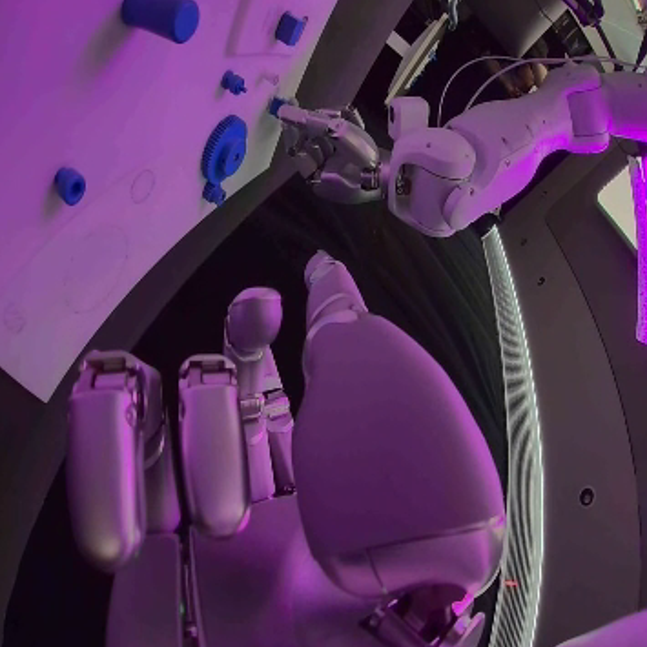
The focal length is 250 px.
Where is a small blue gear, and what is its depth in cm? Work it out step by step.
Pixel: (225, 150)
Opposite edges: (210, 180), (241, 119)
Size in the image = √((241 - 210)² + (180 - 119)²) = 68 px
Actual size ≈ 5.8 cm
Depth = focal length × actual size / size in the image = 250 × 5.8 / 68 = 21.3 cm
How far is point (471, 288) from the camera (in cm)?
158.1
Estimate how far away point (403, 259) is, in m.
1.120
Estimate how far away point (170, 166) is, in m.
0.159
